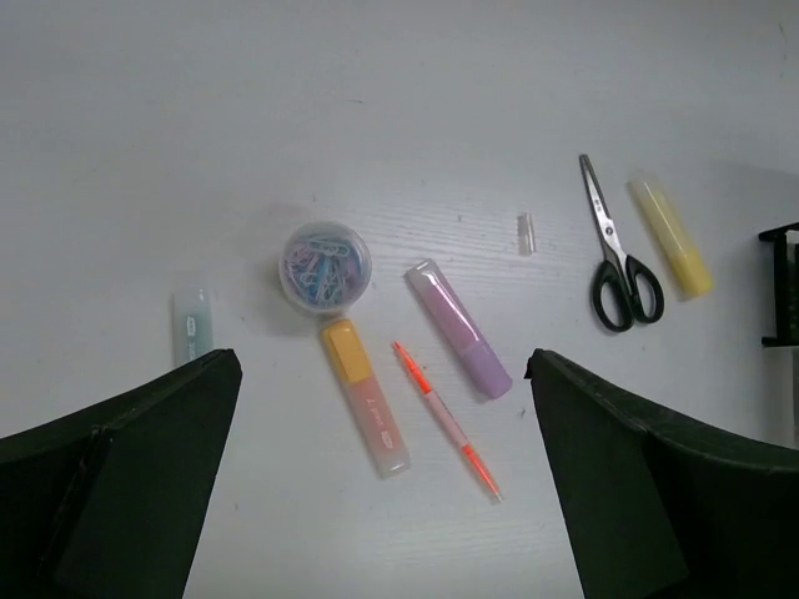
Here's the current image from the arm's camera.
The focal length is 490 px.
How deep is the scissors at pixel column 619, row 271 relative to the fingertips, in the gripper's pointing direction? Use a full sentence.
Ignoring sideways offset, the scissors at pixel column 619, row 271 is ahead of the fingertips along the gripper's axis by 203 mm.
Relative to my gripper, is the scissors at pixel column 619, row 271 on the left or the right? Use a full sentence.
In this image, the scissors at pixel column 619, row 271 sits on the gripper's right.
